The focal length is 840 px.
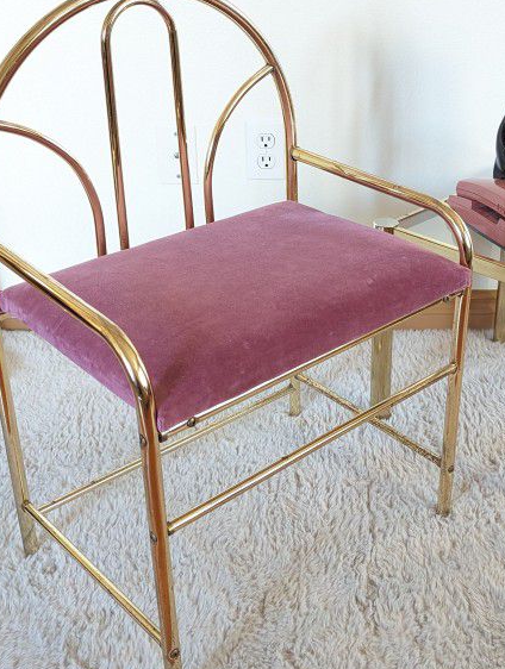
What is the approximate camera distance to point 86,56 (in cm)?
164

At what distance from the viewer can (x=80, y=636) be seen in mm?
1175

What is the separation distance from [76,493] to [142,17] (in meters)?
0.89

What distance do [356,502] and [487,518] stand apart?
21 cm

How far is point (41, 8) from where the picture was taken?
1.60m

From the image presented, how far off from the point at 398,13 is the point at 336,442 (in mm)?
826

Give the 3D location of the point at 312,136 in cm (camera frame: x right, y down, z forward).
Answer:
(12, -41, 172)

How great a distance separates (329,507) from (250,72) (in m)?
0.85

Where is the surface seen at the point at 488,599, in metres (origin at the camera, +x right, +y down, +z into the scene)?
(0.34, 0.38, 1.20)

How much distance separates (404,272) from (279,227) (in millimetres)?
211

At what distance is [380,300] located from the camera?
42.7 inches

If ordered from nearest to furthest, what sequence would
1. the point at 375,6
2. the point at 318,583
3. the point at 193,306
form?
the point at 193,306
the point at 318,583
the point at 375,6

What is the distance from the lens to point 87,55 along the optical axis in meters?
1.63

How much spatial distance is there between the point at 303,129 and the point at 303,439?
0.64 m

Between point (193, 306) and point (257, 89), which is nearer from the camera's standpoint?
point (193, 306)

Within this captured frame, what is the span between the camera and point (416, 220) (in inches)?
56.8

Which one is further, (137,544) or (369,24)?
(369,24)

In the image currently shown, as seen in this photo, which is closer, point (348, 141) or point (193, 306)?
point (193, 306)

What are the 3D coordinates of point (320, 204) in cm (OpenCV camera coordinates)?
(15, -28, 179)

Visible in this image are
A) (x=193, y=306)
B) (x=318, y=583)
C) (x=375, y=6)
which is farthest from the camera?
(x=375, y=6)

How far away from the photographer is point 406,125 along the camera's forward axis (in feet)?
5.56

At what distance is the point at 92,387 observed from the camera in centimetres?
171

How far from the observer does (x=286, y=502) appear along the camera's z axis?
1388 mm
